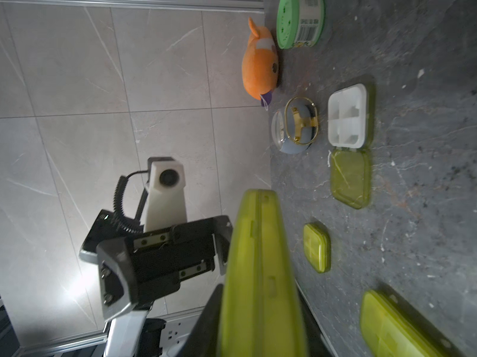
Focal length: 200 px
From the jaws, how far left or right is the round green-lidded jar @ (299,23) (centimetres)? Right by 6.0 centimetres.
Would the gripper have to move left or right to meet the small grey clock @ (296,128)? Right.
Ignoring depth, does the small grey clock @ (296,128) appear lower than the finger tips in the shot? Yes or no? No.
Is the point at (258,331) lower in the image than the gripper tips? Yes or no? Yes.
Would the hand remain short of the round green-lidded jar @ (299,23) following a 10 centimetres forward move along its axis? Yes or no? Yes.
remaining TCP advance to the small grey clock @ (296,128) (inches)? 11.1 inches.
